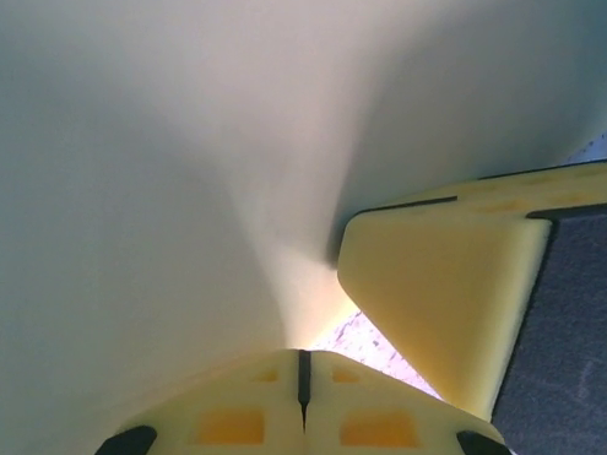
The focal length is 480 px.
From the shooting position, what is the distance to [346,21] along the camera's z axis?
0.273 feet

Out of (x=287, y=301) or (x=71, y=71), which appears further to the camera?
(x=287, y=301)

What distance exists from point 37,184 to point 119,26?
0.080 ft

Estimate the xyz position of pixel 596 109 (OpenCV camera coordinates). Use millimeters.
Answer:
(90, -36, 144)

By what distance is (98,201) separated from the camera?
2.76 inches

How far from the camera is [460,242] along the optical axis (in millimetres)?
76

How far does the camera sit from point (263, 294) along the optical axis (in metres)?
0.095

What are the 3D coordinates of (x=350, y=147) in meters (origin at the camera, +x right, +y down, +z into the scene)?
(0.009, -0.016, 0.094)

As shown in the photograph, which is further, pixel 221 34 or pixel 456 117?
pixel 456 117

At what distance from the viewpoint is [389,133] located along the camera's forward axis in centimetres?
9.9

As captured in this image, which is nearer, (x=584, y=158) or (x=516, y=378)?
(x=516, y=378)

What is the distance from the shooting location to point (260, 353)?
0.327ft

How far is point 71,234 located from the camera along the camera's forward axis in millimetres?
70

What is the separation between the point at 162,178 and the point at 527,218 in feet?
0.182

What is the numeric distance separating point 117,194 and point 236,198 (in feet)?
0.066

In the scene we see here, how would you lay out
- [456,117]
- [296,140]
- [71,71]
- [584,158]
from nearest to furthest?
[71,71], [296,140], [456,117], [584,158]

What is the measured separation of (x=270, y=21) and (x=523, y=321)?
61 mm

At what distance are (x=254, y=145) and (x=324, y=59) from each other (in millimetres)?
20

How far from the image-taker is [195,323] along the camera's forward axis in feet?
0.288

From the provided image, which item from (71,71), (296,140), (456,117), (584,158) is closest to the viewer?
(71,71)

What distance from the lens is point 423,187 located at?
0.111 m

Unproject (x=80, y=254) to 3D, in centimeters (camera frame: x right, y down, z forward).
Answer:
(-3.4, 0.4, 7.1)

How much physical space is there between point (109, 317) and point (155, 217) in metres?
0.018
